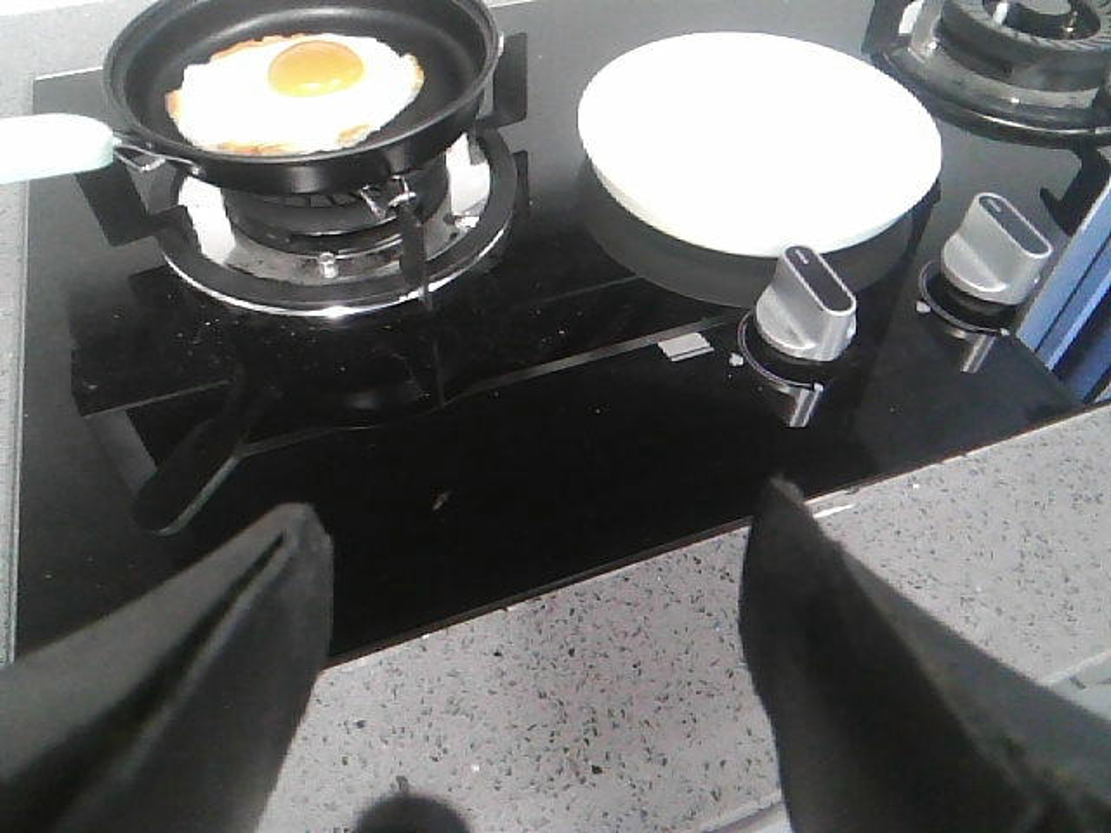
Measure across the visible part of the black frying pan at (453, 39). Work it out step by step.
True size ≈ 14.8 cm
Edges: (108, 97), (479, 97)
Size in pixels = 479 − 108 = 371 px
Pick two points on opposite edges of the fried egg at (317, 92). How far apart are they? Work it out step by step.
True size ≈ 10.6 cm
Edges: (167, 99), (418, 89)
Size in pixels = √((418 − 167)² + (99 − 89)²) = 251 px
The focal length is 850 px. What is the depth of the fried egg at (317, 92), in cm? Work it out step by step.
Depth = focal length × true size ÷ size in pixels = 850 × 10.6 ÷ 251 = 35.9 cm
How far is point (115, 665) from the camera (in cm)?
7.2
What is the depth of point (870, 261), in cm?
40.7
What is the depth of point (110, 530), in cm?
30.8
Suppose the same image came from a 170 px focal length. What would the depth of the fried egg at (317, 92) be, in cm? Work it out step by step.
Depth = focal length × true size ÷ size in pixels = 170 × 10.6 ÷ 251 = 7.2 cm
